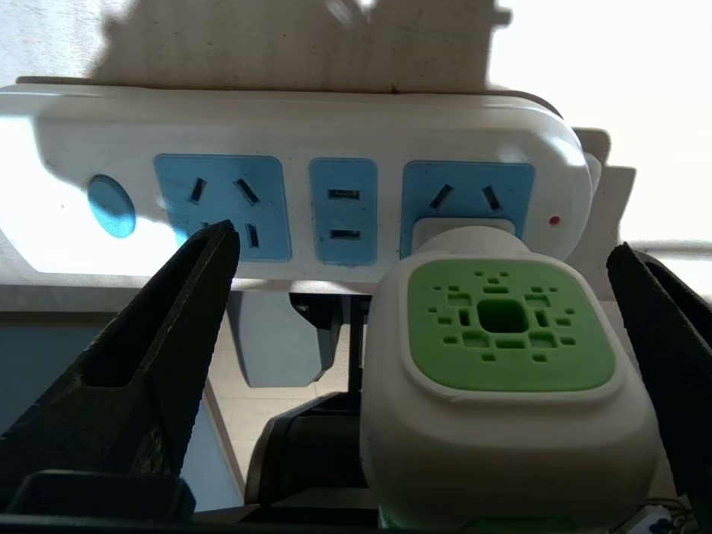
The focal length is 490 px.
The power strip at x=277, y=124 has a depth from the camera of 6 in.
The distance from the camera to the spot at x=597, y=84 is 6 in.
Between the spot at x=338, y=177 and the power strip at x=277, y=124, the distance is 1 in.
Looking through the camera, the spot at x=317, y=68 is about 6 in away.
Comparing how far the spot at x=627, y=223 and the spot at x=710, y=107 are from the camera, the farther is the spot at x=627, y=223.
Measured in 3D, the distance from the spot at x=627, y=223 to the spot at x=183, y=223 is 7 in.
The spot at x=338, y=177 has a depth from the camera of 6 in.
